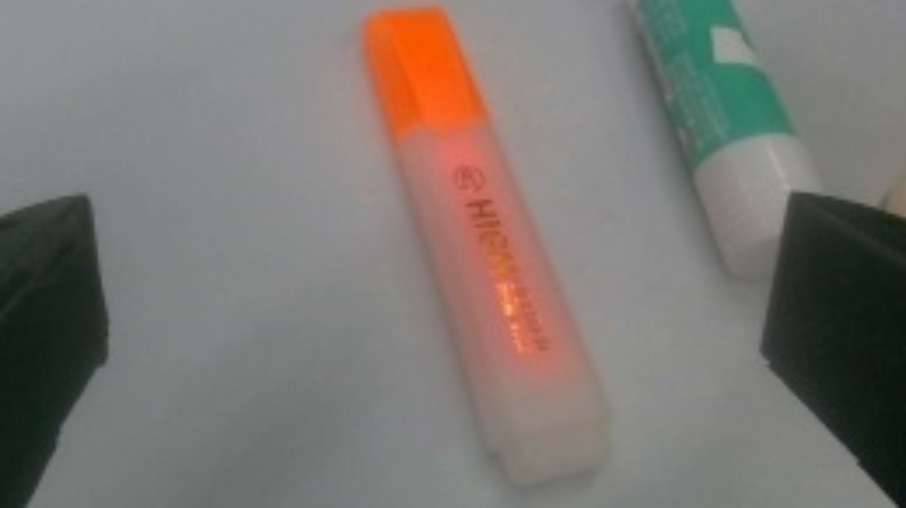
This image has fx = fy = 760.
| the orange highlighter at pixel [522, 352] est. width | 25 millimetres |
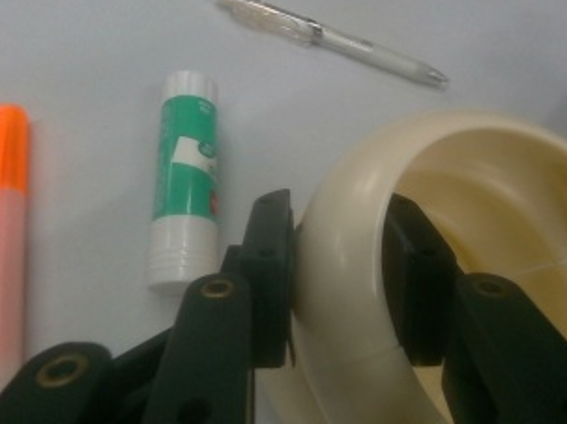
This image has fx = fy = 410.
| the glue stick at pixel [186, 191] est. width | 23 millimetres |
